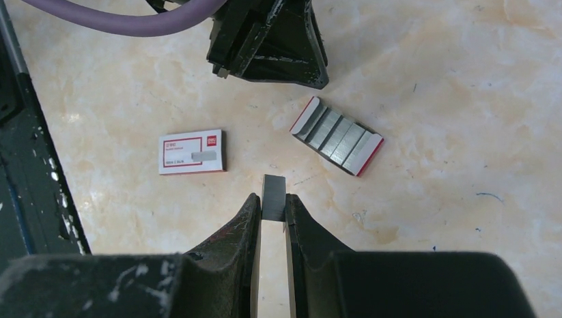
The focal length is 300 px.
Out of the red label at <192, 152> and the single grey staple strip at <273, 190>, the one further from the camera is the red label.
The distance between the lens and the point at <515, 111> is twenty-three centimetres.
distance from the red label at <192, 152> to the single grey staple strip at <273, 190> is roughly fifteen centimetres
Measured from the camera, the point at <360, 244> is twenty-five centimetres away.
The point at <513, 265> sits twenty-two centimetres from the camera.
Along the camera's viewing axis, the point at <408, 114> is twenty-five centimetres out.
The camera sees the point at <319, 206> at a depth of twenty-six centimetres.
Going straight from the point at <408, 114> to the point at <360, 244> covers twelve centimetres.
